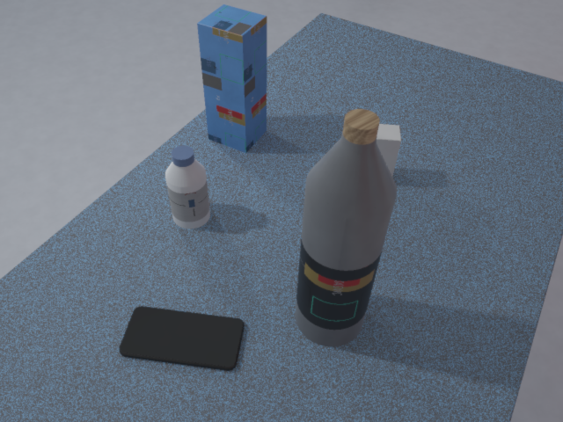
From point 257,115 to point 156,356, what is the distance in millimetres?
436

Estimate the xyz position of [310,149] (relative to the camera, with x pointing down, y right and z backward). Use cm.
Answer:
(-10.6, 5.1, -89.9)

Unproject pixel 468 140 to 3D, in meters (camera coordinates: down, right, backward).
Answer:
(-0.127, 0.335, -0.929)

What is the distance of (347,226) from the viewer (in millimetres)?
478

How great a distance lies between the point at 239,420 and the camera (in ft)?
1.880

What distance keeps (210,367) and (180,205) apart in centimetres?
23.5

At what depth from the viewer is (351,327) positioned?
61.5cm

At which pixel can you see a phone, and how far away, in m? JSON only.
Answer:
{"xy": [183, 338], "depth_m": 0.632}

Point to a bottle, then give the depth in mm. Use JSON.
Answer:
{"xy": [187, 189], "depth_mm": 708}

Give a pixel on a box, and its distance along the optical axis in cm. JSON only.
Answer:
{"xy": [234, 76], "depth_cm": 78.7}

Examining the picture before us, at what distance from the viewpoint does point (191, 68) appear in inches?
107.48

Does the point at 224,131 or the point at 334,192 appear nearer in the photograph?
the point at 334,192

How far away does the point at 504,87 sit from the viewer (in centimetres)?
105.1

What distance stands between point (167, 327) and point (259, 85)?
1.361ft

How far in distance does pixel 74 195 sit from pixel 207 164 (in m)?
1.382

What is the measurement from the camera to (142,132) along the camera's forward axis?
2.346m

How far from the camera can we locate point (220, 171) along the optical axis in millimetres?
854

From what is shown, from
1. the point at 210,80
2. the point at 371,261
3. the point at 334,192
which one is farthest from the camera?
the point at 210,80

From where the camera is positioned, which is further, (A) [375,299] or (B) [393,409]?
(A) [375,299]

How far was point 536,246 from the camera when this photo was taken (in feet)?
2.490
